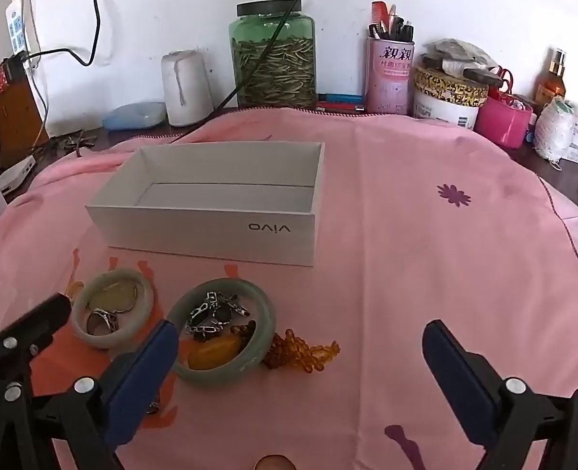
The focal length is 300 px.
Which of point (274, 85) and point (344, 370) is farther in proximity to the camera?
point (274, 85)

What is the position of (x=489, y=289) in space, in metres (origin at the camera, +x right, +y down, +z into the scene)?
(0.142, 0.038, 0.172)

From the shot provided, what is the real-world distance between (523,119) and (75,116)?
0.83 m

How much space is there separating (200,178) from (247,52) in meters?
0.19

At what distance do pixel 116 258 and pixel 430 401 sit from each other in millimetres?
250

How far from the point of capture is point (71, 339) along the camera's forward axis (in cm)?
16.3

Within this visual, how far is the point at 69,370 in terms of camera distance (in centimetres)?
14.5

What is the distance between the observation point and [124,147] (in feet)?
1.13

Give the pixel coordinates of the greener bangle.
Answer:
(222,340)

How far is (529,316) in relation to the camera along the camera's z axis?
15.0cm

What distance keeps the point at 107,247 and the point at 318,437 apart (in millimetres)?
226

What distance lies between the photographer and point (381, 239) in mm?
214

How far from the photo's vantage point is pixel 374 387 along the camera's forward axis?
137mm

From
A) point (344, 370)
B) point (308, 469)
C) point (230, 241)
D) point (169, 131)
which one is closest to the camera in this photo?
point (308, 469)

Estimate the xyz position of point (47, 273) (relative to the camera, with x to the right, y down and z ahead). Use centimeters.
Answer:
(-23.1, 3.5, 20.9)

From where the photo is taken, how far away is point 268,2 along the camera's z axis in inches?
10.69

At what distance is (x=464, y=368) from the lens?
0.07 m

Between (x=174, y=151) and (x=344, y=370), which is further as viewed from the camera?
(x=174, y=151)
